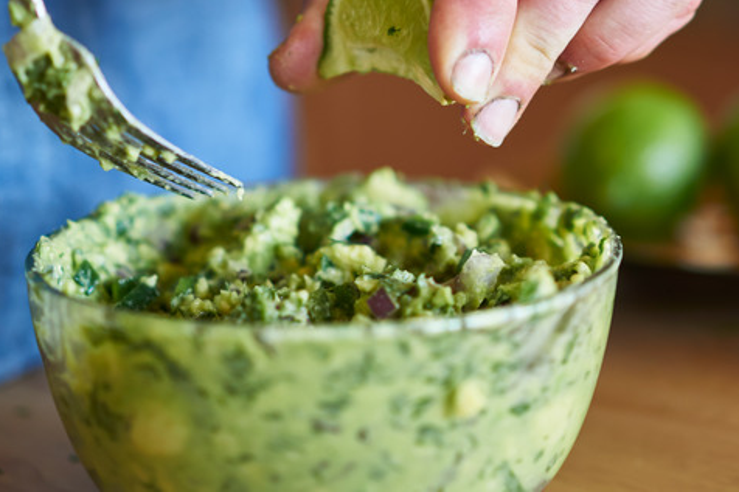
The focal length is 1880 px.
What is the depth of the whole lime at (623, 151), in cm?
55.5
